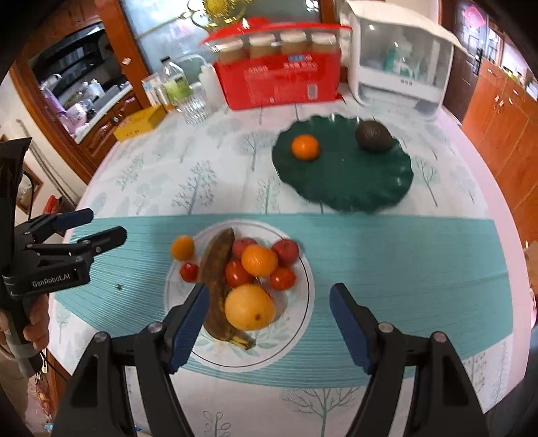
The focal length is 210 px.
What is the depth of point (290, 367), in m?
0.20
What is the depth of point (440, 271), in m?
0.21
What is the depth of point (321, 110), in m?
0.42
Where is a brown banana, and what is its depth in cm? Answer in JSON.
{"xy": [215, 258], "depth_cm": 24.0}
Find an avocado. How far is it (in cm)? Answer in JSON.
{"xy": [372, 135], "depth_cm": 28.5}
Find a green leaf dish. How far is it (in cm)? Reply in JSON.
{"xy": [350, 179], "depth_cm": 29.8}
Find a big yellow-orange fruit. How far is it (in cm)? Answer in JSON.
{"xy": [249, 308], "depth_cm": 19.2}
